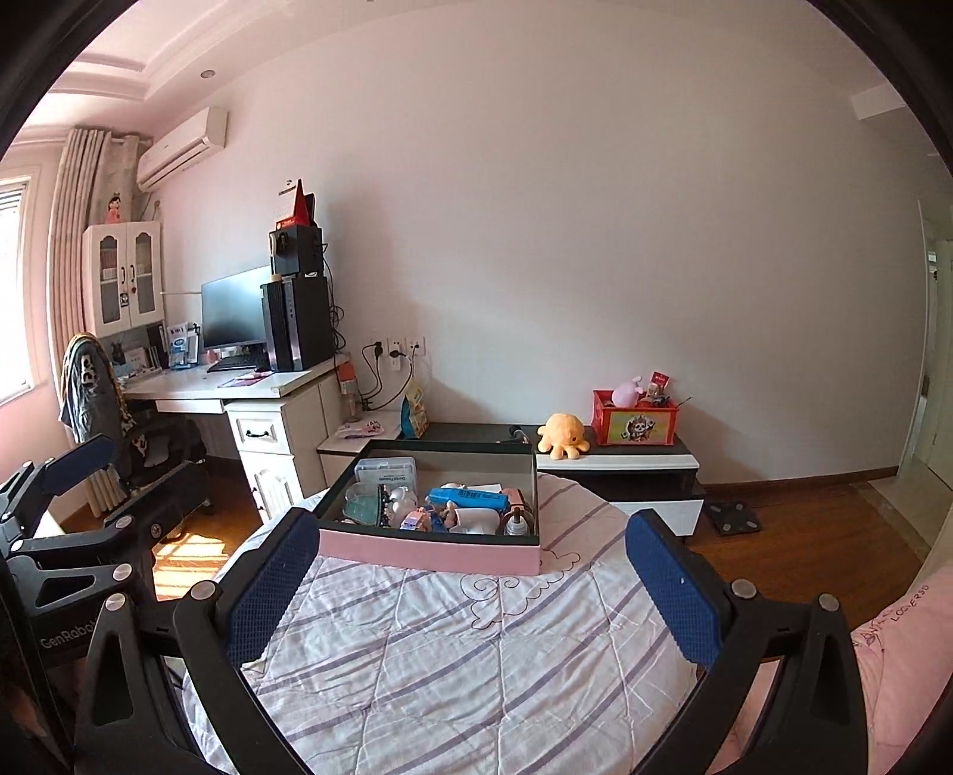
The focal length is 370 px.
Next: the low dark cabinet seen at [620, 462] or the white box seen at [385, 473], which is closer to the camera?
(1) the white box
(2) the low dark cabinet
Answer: (1)
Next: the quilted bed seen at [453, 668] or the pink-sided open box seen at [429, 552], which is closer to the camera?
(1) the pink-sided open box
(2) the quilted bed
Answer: (2)
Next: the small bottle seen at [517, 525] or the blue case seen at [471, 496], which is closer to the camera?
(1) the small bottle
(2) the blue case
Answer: (1)
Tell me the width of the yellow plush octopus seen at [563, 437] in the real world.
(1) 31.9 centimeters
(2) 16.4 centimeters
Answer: (2)
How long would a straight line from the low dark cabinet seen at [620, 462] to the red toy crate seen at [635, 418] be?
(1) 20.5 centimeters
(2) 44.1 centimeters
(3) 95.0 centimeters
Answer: (1)
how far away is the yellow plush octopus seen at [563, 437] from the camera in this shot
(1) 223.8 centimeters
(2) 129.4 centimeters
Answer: (2)
